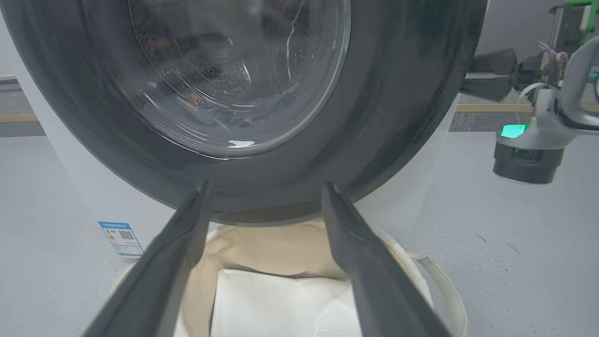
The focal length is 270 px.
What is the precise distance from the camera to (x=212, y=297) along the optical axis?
1.332ft

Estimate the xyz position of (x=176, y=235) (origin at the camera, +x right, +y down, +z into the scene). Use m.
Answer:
(-0.036, 0.019, 0.075)

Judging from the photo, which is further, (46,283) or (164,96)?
(46,283)

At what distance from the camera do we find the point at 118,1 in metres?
0.305

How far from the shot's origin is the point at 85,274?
1.880 feet

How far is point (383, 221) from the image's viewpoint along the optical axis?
1.579 feet

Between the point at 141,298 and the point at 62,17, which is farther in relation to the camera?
the point at 62,17

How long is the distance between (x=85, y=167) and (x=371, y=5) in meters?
0.486

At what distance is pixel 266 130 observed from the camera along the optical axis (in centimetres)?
38.7

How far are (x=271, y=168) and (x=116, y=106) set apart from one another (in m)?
0.235

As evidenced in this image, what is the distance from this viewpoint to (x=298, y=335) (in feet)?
1.384

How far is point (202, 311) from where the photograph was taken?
37.3 centimetres

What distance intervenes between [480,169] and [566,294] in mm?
437

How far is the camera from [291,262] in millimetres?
478

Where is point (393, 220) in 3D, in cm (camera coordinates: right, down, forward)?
(16.2, 9.0, 47.9)

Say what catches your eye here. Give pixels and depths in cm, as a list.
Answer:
- blue label sticker (119,238): 52.9 cm
- clothes (228,117): 40.2 cm

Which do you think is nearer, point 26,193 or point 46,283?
point 46,283

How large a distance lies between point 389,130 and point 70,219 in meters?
0.882
